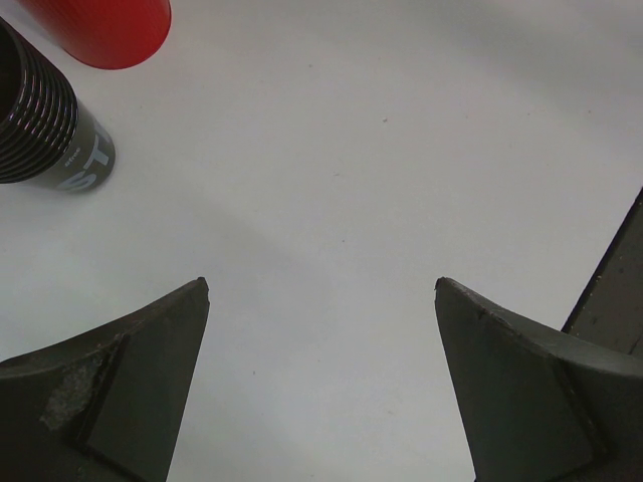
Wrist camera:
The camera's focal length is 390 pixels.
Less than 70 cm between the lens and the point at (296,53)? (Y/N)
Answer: Y
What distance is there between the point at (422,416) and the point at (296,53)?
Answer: 34.8 cm
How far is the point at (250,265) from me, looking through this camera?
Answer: 34.2 cm
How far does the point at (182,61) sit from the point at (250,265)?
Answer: 19.7 cm
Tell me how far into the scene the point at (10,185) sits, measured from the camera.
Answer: 33.1 cm
